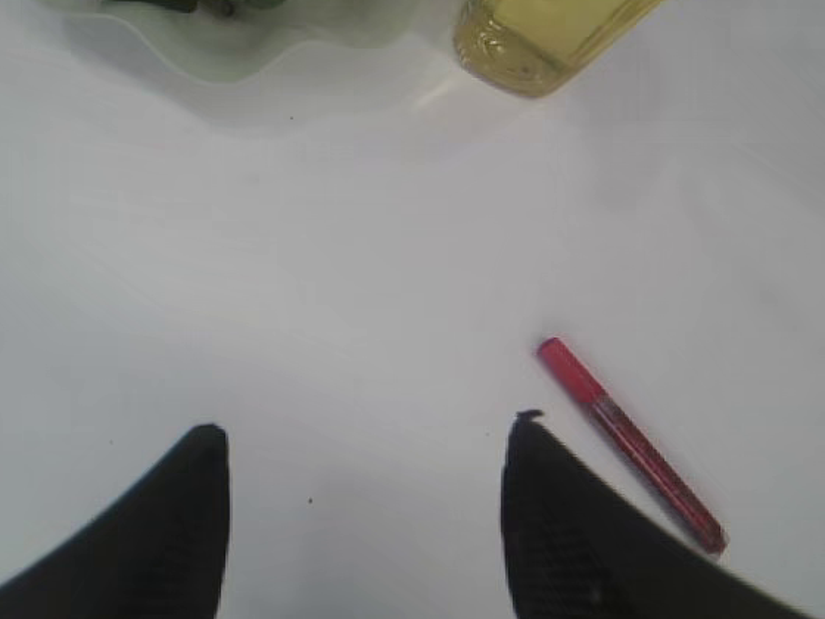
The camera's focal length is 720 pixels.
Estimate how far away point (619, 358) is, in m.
0.352
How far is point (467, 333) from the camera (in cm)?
34.1
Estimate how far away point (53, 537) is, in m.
0.304
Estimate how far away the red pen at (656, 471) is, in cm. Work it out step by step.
Real size ≈ 13.0 cm
Edges: (543, 342), (724, 549)
Size in pixels = √((724 - 543)² + (549 - 342)²) = 275 px
Depth = focal length × real size / size in pixels = 720 × 13.0 / 275 = 34.0 cm
